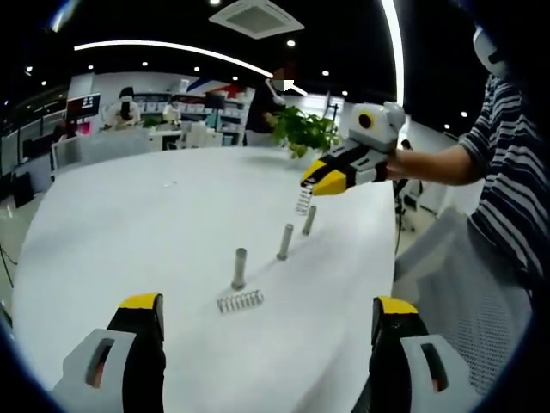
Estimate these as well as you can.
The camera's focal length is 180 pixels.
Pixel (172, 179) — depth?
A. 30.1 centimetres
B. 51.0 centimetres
B. 51.0 centimetres
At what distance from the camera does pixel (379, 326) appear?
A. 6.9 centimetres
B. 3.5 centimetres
A. 6.9 centimetres
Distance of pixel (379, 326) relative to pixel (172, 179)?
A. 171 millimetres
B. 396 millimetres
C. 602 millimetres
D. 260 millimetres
C. 602 millimetres
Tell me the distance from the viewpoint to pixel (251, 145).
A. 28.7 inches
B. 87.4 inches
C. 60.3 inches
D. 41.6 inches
C. 60.3 inches
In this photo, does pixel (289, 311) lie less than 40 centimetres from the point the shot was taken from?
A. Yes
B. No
A. Yes
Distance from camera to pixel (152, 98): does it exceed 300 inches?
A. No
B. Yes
A. No
